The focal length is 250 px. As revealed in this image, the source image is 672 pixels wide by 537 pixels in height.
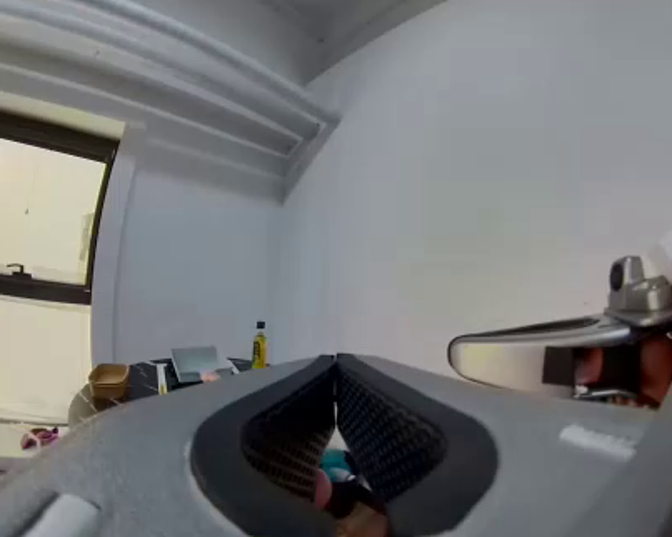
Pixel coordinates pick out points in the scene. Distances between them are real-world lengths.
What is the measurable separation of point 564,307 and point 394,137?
97.6 cm

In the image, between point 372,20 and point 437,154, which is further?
point 372,20

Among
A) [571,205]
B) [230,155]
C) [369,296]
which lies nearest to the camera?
[571,205]

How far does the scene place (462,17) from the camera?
0.79 m

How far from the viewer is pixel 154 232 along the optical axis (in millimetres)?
1150

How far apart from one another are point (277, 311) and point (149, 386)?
927mm

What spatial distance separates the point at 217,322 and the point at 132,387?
71.1 centimetres

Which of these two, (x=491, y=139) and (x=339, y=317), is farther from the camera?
(x=339, y=317)

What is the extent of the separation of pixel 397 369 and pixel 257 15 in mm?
2365

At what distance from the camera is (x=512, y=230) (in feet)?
2.38

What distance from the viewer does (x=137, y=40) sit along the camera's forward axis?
661 mm

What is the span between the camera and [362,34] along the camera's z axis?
135.6 cm

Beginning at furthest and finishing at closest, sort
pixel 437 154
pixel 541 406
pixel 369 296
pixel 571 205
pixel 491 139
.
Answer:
1. pixel 369 296
2. pixel 437 154
3. pixel 491 139
4. pixel 571 205
5. pixel 541 406

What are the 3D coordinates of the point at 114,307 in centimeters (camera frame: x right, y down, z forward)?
(-108.4, 22.5, 102.0)

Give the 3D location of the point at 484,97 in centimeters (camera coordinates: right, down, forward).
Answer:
(59.5, -66.4, 76.8)

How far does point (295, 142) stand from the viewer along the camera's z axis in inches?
65.03

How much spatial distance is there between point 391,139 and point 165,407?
1.26 meters

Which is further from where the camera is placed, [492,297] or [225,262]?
[225,262]

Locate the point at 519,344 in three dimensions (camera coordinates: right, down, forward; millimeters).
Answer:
(89, 40, 107)

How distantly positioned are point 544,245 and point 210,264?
1.55 meters

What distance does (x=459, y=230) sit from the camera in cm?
85.7

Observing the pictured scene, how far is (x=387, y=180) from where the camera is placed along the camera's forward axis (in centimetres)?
109.1

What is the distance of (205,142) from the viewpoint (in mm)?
1299
